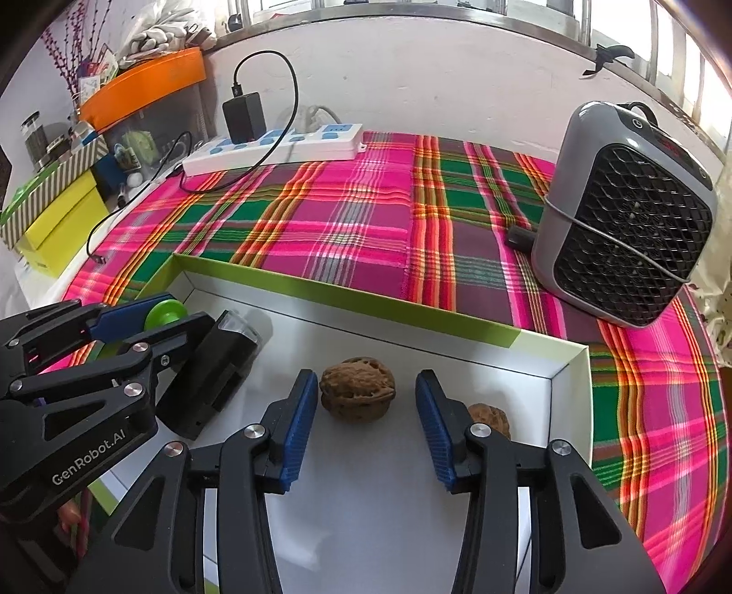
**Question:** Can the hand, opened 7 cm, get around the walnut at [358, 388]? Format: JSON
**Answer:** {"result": true}

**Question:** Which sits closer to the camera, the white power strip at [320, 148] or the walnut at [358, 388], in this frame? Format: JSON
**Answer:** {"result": "walnut"}

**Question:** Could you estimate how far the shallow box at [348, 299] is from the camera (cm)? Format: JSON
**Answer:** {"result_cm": 12.9}

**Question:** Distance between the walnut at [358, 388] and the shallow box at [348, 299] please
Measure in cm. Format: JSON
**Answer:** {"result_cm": 4.2}

